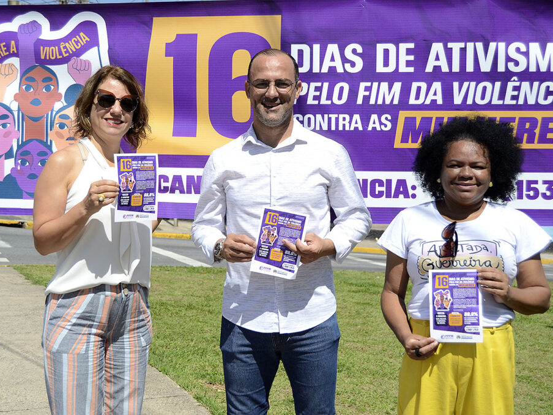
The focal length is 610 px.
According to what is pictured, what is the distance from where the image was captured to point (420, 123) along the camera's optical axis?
4448 mm

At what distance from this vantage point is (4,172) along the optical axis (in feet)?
15.4

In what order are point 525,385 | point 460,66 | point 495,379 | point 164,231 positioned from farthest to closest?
point 164,231 → point 525,385 → point 460,66 → point 495,379

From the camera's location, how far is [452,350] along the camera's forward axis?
8.32ft

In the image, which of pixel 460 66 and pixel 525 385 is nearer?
pixel 460 66

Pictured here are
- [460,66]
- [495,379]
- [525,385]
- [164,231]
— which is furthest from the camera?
[164,231]

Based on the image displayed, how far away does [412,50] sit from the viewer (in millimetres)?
4405

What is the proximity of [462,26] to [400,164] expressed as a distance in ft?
3.49

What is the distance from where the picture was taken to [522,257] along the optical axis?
2536 mm

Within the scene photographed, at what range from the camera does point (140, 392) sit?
2764mm

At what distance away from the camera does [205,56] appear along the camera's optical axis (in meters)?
4.61

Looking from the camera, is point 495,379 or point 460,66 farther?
point 460,66

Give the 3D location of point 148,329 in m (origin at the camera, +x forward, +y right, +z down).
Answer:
(2.78, -0.58, 0.55)

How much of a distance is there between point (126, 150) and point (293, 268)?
8.26ft

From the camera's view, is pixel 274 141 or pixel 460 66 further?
pixel 460 66

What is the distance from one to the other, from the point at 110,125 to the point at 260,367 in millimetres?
1267

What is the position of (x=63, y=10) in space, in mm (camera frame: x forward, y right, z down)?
(4659, -1623, -1497)

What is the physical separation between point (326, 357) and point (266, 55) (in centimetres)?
136

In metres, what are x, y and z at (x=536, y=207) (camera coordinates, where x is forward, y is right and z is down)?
(4.32, 1.83, 0.00)

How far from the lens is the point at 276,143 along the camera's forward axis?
2791mm

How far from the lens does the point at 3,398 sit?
438 cm

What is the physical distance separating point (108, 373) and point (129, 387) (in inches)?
4.7

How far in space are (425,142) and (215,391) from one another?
2777 millimetres
